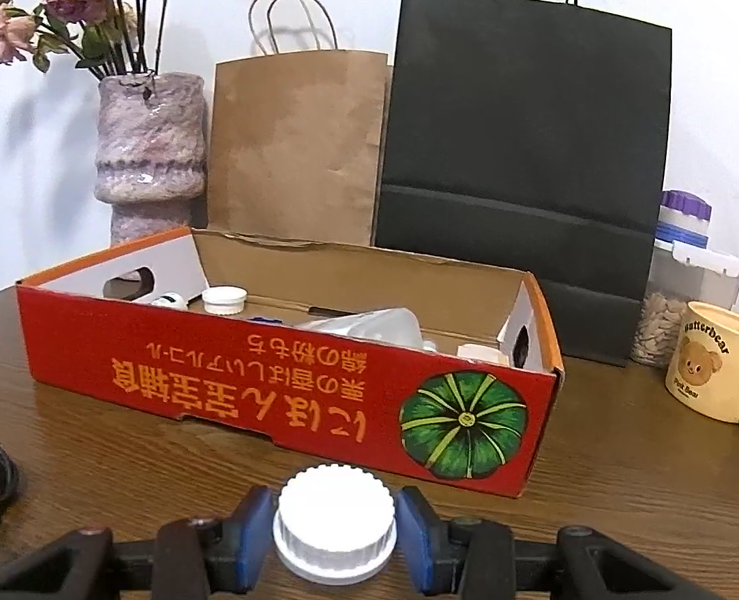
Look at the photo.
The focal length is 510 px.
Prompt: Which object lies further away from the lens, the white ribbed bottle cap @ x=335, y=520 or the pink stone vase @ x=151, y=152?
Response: pink stone vase

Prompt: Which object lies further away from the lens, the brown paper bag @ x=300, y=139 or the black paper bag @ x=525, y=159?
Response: brown paper bag

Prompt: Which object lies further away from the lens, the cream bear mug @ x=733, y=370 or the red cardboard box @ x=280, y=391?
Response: cream bear mug

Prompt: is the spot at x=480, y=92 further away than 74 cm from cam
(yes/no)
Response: no

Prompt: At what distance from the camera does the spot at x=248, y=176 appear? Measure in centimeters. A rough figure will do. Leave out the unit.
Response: 54

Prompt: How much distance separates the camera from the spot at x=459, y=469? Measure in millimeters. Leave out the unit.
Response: 237

